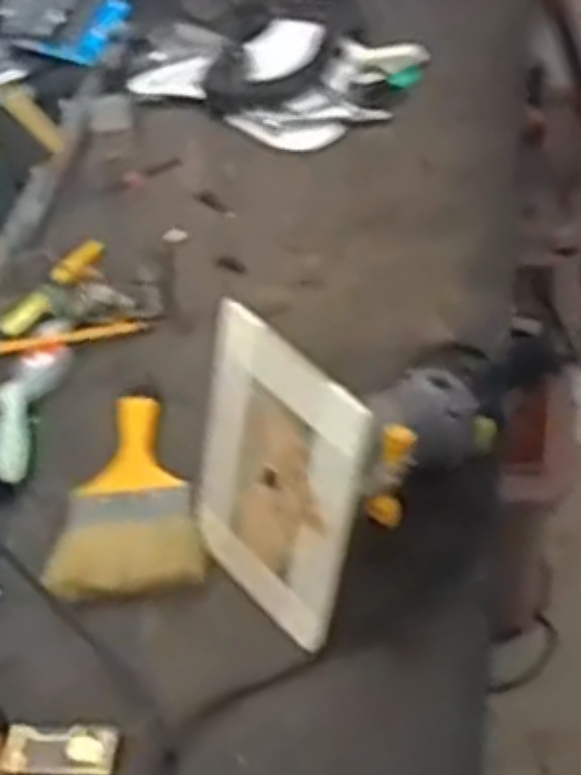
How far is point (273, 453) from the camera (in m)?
0.806
